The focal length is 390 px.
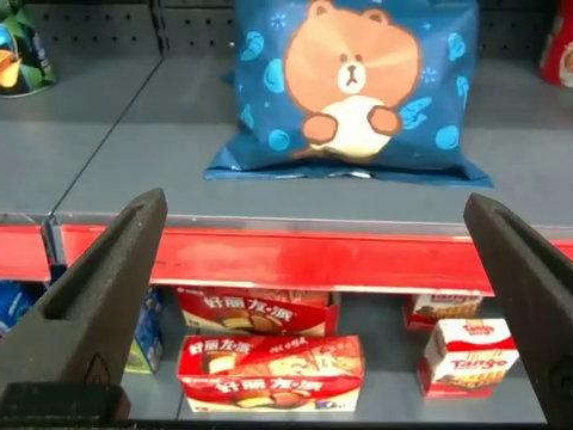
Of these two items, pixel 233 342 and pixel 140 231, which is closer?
pixel 140 231

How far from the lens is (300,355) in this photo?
523mm

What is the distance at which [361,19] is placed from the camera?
9.88 inches

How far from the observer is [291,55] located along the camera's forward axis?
0.252 m

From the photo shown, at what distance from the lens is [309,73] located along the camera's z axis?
0.830 feet

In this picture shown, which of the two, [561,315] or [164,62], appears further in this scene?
[164,62]

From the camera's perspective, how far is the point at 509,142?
333 millimetres

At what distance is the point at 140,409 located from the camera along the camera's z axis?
1.935 ft

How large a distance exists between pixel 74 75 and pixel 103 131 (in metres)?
0.140

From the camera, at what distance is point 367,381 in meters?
0.610

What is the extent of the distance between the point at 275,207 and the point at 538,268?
201mm

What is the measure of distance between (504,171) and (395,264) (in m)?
0.122

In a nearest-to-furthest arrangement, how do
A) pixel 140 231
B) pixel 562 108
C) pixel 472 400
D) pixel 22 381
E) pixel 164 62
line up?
pixel 22 381, pixel 140 231, pixel 562 108, pixel 164 62, pixel 472 400

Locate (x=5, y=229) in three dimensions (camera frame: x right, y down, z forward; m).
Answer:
(-0.191, 0.010, 0.270)

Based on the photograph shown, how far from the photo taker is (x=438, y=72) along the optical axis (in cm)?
25.4

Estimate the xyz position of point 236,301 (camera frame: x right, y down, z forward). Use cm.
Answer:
(-7.4, 12.9, 59.6)

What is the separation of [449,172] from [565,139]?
127 mm

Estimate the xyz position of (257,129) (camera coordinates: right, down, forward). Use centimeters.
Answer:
(-2.0, -5.8, 26.9)

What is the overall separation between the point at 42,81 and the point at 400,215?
385 mm

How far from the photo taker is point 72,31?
0.475 meters

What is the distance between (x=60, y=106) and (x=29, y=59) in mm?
56

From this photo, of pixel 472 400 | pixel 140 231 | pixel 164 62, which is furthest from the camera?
pixel 472 400

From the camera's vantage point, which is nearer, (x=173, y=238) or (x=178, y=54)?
(x=173, y=238)
